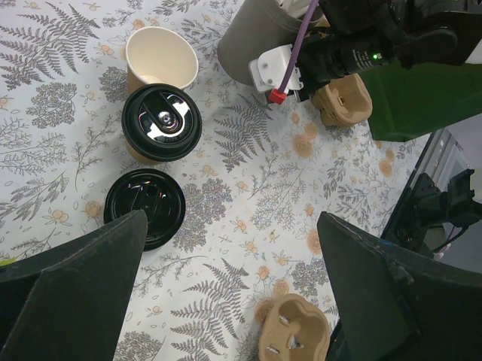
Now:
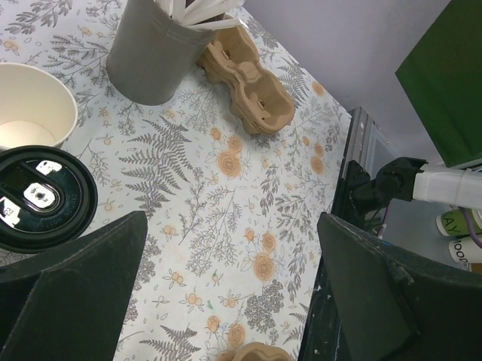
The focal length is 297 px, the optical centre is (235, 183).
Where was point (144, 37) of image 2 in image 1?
[256, 23]
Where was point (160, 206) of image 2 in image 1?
[238, 164]
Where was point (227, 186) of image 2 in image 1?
[297, 164]
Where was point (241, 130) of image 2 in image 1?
[318, 120]
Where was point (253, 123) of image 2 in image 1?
[331, 113]
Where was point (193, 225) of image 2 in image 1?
[262, 187]
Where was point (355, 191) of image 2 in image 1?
[420, 201]
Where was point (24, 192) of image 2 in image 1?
[157, 114]
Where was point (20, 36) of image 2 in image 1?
[162, 16]
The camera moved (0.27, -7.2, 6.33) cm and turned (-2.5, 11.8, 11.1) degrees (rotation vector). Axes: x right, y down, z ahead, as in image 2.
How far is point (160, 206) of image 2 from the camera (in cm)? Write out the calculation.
Same point in image 1: (238, 164)
Lens distortion: small
With the camera's turn undone = (238, 164) rotated by (2.5, -11.8, -11.1) degrees = (171, 156)
Parallax in y = 156 - 206 = -50 px
Pixels from centre = 156 - 183 = -27 px
Depth = (focal length * move down - pixels from centre * move ahead) / parallax = (297 * (-7.2) - (-27) * 6.33) / (-50) = (-2138.4 - (-170.91)) / (-50) = -1967.49 / (-50) = 39.3 cm
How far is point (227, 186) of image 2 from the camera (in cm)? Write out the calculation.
Same point in image 1: (297, 164)
Lens distortion: small
With the camera's turn undone = (297, 164) rotated by (2.5, -11.8, -11.1) degrees = (229, 146)
Parallax in y = 146 - 186 = -40 px
Pixels from centre = 146 - 183 = -37 px
Depth = (focal length * move down - pixels from centre * move ahead) / parallax = (297 * (-7.2) - (-37) * 6.33) / (-40) = (-2138.4 - (-234.21)) / (-40) = -1904.19 / (-40) = 47.6 cm
